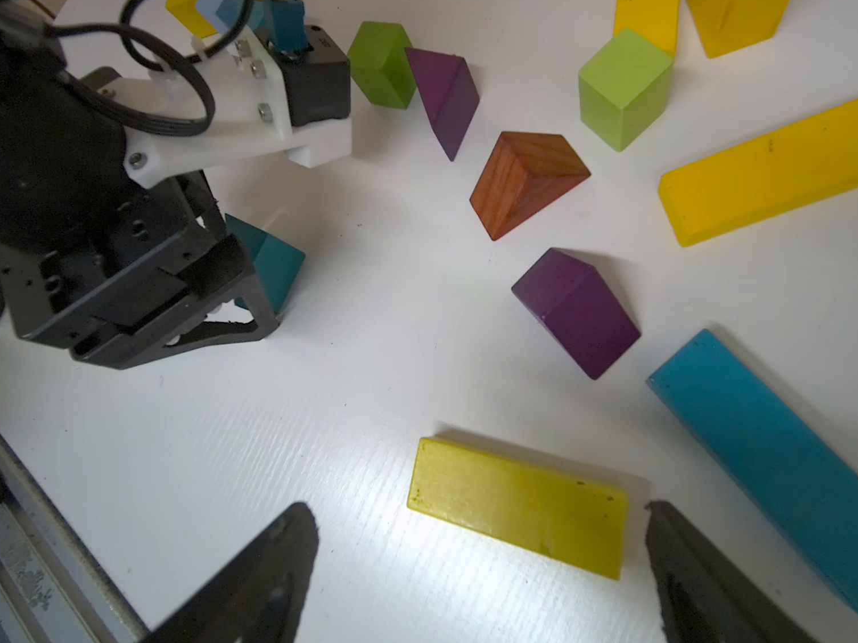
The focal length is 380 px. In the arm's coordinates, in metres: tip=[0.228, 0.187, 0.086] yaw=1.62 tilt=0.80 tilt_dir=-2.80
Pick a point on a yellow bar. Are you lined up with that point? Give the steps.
Yellow bar: pixel (518, 510)
Going straight down, the gripper lands at: (521, 490)
Error right in the image ≈ -0.001 m
Error up in the image ≈ -0.007 m
Image right, in the arm's axes = (cos(yaw), sin(yaw)) = (cos(1.62), sin(1.62)) = (-0.049, 0.999)
Image up, in the arm's axes = (-sin(yaw), cos(yaw)) = (-0.999, -0.049)
Move = error right × image right + error up × image up = -0.001 × (-0.049, 0.999) + (-0.007) × (-0.999, -0.049) = (0.007, -0.001) m
Target = tip + move = (0.228, 0.187) + (0.007, -0.001) = (0.235, 0.186) m
Length of the move = √(0.007² + (-0.001)²) = 0.007 m
Lined up (within 0.02 m)? 0.007 < 0.02, so yes
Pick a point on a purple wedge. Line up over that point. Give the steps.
Purple wedge: pixel (576, 312)
Going straight down, the gripper lands at: (521, 490)
Error right in the image ≈ 0.026 m
Error up in the image ≈ 0.066 m
Image right, in the arm's axes = (cos(yaw), sin(yaw)) = (cos(1.62), sin(1.62)) = (-0.049, 0.999)
Image up, in the arm's axes = (-sin(yaw), cos(yaw)) = (-0.999, -0.049)
Move = error right × image right + error up × image up = 0.026 × (-0.049, 0.999) + 0.066 × (-0.999, -0.049) = (-0.067, 0.023) m
Target = tip + move = (0.228, 0.187) + (-0.067, 0.023) = (0.161, 0.210) m
Length of the move = √((-0.067)² + 0.023²) = 0.071 m
Lined up to begin with (within 0.02 m)? 0.071 ≥ 0.02, so no
